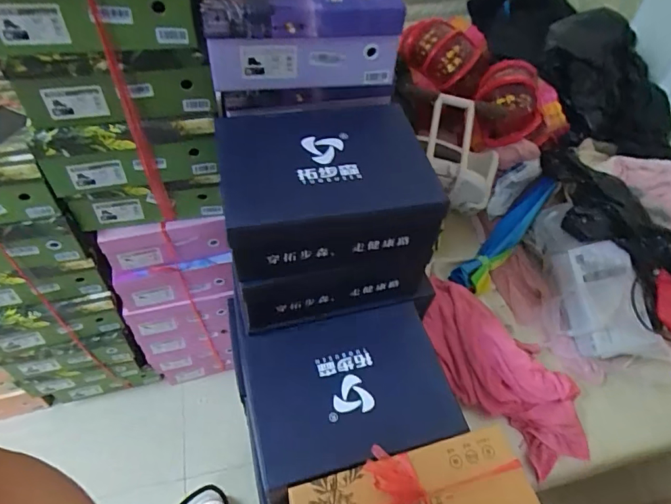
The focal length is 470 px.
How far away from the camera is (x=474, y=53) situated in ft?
4.924

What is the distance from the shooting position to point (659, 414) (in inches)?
39.91

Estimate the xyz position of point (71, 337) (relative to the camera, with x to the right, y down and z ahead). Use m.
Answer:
(-0.589, 0.191, 1.062)

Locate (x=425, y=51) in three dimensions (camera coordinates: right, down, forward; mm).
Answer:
(278, -618, 1457)

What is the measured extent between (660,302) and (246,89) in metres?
1.026

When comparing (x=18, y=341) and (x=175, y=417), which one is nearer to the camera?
(x=18, y=341)

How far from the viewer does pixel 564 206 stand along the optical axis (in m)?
1.203

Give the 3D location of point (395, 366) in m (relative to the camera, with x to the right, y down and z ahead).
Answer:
(0.093, 0.177, 0.727)

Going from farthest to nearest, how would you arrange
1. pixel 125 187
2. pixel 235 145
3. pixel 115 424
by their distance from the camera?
pixel 115 424, pixel 125 187, pixel 235 145

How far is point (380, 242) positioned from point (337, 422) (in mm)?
262

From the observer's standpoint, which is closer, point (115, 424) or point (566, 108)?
point (566, 108)

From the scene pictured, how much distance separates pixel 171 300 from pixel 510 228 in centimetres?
84.8

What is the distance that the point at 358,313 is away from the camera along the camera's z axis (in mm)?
775

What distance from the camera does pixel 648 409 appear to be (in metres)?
1.021

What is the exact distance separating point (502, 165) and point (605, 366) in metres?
0.578

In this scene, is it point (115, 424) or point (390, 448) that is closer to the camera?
point (390, 448)

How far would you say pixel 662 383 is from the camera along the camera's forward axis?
1036 mm

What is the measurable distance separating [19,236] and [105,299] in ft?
0.748

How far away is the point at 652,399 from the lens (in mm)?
1025

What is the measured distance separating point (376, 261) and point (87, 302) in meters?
0.679

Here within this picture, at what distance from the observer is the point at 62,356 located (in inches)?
43.32

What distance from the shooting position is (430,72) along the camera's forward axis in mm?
1467

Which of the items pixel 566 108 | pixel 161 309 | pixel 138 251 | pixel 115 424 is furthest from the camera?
pixel 115 424
